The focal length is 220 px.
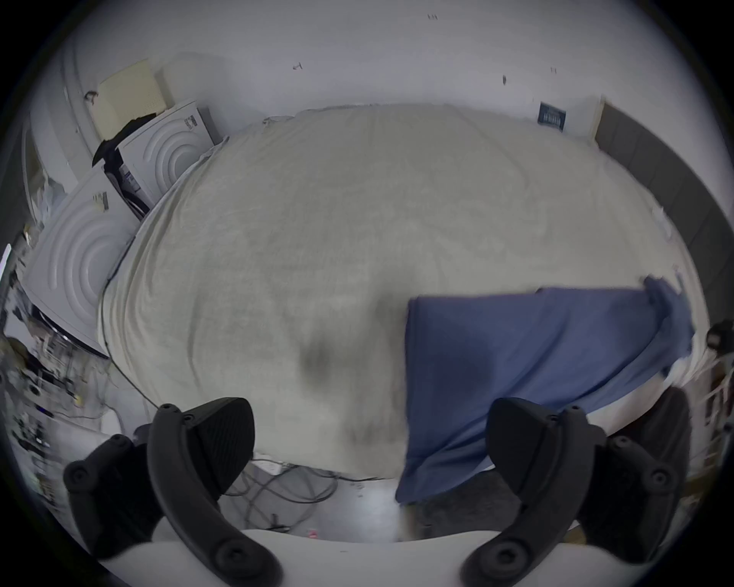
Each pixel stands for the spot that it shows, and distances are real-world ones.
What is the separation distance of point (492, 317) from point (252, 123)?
4.733 feet

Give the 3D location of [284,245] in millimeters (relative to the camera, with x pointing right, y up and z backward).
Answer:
(-113, 67, -280)

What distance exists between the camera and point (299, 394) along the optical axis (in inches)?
7.41

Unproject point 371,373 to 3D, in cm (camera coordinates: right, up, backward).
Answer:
(0.3, -7.3, -19.2)

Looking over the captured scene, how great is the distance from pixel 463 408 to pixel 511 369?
0.063 metres

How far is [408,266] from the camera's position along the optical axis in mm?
243

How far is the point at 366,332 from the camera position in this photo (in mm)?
211

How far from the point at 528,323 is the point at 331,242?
0.252 m

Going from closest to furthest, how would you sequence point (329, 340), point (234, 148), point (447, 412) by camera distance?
point (447, 412) → point (329, 340) → point (234, 148)

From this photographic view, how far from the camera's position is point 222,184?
429 millimetres

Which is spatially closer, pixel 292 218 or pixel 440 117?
pixel 292 218

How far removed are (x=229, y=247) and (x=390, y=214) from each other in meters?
0.251

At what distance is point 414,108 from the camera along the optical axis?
1.994ft

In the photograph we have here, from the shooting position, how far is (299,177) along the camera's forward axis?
0.373 meters

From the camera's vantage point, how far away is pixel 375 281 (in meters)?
0.237

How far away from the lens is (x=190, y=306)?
0.251 meters

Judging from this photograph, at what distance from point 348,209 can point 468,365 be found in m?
0.256

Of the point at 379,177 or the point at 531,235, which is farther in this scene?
the point at 379,177

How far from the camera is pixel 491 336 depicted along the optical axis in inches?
7.43

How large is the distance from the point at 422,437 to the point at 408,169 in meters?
0.397

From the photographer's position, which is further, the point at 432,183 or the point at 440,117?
the point at 440,117

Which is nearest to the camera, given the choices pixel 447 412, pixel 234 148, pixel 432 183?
pixel 447 412

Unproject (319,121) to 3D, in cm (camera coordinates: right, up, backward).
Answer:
(-17.0, 60.8, -59.7)
